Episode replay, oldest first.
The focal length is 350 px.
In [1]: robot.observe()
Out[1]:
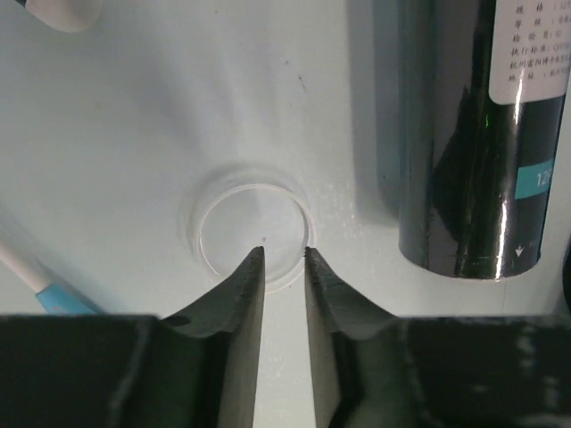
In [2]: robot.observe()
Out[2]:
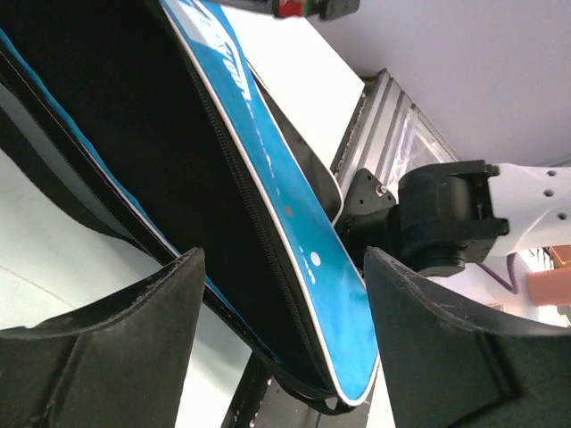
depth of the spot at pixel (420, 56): 20 in
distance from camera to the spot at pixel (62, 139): 9 in
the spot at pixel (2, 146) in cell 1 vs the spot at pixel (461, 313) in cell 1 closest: the spot at pixel (2, 146) in cell 1
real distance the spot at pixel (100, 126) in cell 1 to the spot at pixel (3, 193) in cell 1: 2 in
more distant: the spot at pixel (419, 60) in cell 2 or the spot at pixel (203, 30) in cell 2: the spot at pixel (419, 60) in cell 2
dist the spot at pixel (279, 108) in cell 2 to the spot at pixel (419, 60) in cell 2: 11 in
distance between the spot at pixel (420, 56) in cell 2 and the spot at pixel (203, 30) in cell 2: 16 in
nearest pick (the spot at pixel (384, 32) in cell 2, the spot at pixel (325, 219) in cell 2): the spot at pixel (325, 219) in cell 2
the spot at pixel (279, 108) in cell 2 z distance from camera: 14 in
